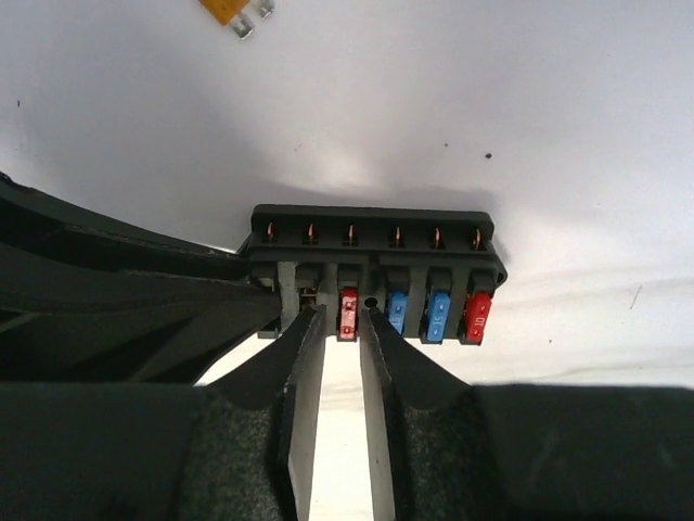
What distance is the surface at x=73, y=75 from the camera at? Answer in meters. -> 0.145 meters.
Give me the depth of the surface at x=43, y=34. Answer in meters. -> 0.138 meters.
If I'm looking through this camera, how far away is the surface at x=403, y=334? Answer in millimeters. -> 165 millimeters.
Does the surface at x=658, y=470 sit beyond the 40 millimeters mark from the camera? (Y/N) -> N.
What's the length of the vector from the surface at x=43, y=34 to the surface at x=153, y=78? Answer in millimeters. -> 35 millimeters.
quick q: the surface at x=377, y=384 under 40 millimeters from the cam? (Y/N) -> N.
